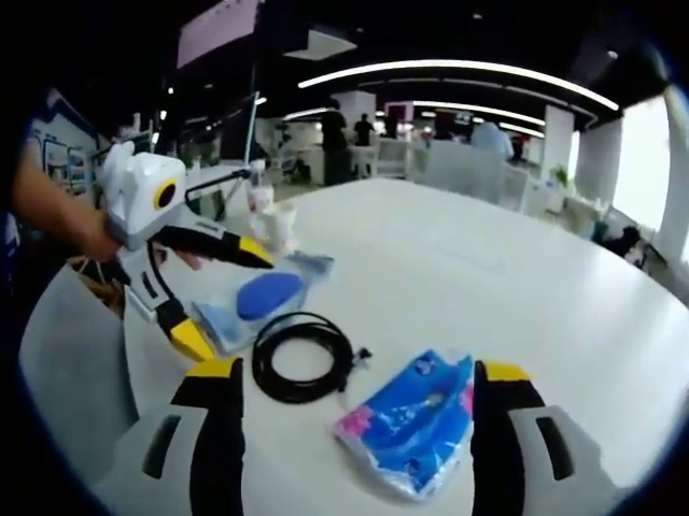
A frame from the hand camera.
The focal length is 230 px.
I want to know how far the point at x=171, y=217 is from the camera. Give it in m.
0.160 m

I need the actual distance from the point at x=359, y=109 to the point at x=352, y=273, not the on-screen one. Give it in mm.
5645 mm

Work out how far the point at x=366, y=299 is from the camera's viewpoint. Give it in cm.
32.3 cm

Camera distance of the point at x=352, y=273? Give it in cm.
37.9 cm

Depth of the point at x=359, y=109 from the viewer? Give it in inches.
182.1 in

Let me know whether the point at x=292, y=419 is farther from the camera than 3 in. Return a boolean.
true

